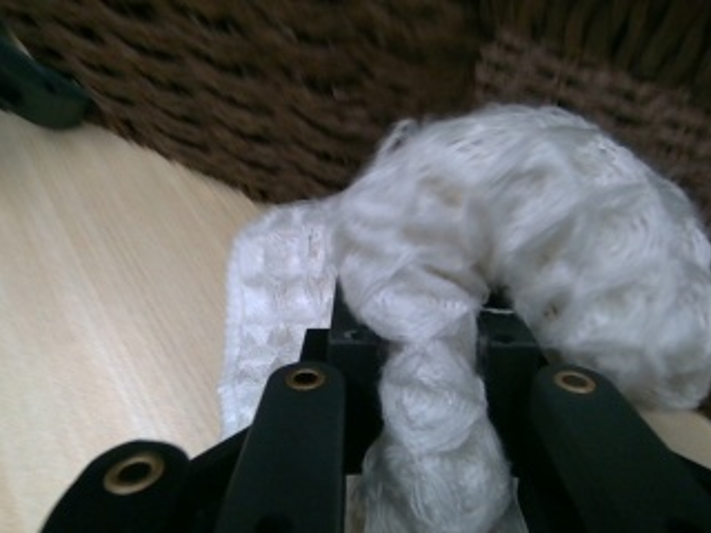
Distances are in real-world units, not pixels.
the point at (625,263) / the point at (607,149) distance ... 1.8 cm
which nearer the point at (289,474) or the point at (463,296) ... The point at (289,474)
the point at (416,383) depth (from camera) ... 7.3 cm
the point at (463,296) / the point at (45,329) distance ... 12.8 cm
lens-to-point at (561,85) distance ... 18.5 cm
